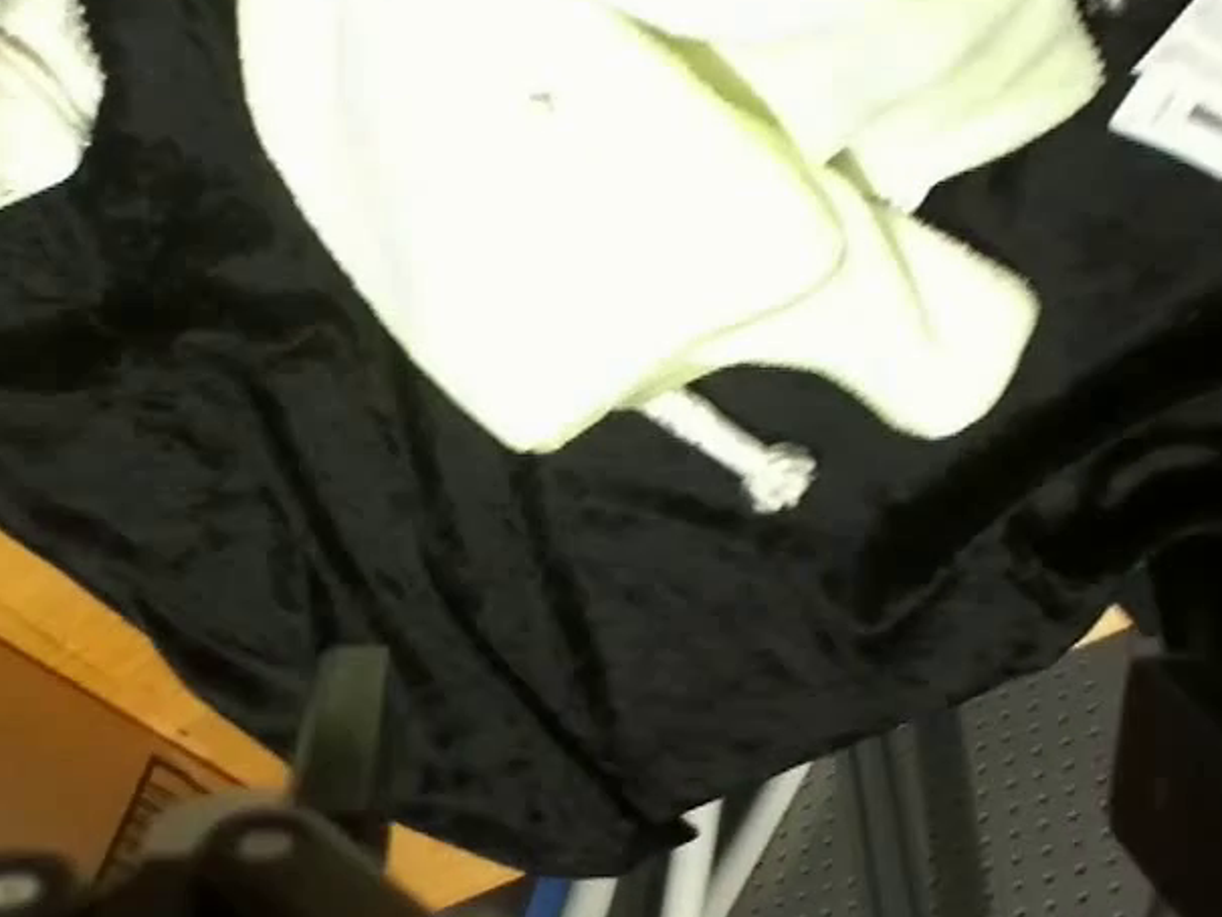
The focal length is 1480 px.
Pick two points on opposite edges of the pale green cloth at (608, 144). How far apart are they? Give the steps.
Actual span ~ 19.2 cm
Edges: (261, 144), (1029, 144)
Apparent span = 1029 - 261 = 768 px
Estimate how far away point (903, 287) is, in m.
0.376
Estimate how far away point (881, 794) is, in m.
1.229
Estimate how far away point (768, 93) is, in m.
0.332
